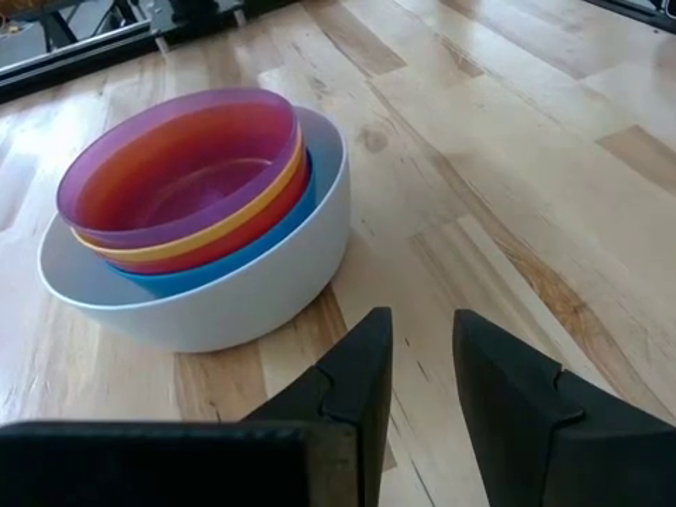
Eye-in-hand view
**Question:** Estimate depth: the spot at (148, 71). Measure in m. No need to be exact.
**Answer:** 0.59 meters.

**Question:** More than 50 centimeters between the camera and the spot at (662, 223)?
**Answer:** Nope.

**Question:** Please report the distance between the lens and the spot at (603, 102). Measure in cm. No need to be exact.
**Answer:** 30 centimeters.

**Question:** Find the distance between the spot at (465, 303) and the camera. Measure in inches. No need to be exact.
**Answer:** 8 inches.

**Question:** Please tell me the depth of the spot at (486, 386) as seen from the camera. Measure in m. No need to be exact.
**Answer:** 0.08 meters.

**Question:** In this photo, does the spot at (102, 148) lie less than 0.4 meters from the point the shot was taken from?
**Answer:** Yep.

